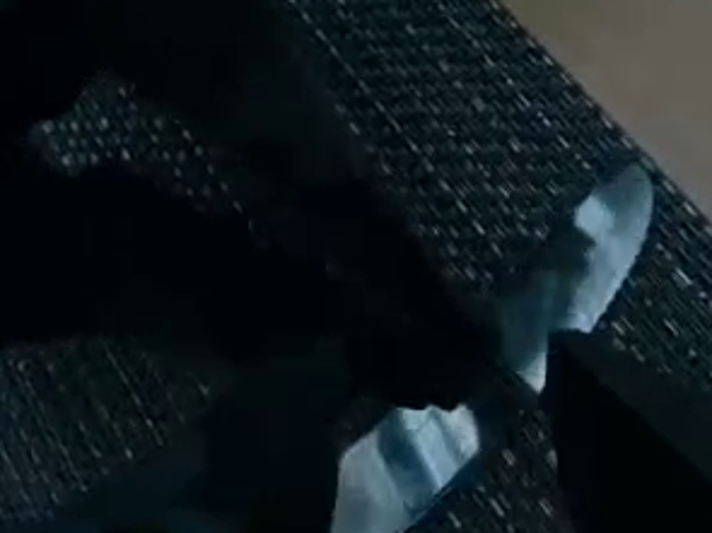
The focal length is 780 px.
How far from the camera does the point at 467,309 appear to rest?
0.483ft

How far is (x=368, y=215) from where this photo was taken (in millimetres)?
133

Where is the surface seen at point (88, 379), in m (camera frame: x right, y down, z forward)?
(-0.062, 0.026, 0.183)

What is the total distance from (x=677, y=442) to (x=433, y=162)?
0.320ft

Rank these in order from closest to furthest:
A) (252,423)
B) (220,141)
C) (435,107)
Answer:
(252,423) < (220,141) < (435,107)

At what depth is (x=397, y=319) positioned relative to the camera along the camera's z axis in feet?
0.44

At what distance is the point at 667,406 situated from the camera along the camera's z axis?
8.0 cm

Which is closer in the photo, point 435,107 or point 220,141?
point 220,141

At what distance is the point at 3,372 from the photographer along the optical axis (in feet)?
0.63

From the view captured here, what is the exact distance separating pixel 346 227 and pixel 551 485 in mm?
61

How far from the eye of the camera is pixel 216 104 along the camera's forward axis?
4.47 inches

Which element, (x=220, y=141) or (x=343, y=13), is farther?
(x=343, y=13)

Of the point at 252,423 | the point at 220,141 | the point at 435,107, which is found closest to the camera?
the point at 252,423

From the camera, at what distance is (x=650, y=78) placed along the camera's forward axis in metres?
0.15

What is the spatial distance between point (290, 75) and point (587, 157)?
0.06 metres

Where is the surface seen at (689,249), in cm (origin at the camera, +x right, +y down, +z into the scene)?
(6.1, -0.3, 14.2)

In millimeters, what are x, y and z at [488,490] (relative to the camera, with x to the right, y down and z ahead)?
(25, 41, 146)

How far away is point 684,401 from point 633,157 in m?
0.08

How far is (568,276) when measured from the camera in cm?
15.0

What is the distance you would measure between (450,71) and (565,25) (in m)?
0.03

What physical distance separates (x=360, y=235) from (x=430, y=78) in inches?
1.97

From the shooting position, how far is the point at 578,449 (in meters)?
0.09

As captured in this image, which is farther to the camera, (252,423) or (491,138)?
(491,138)
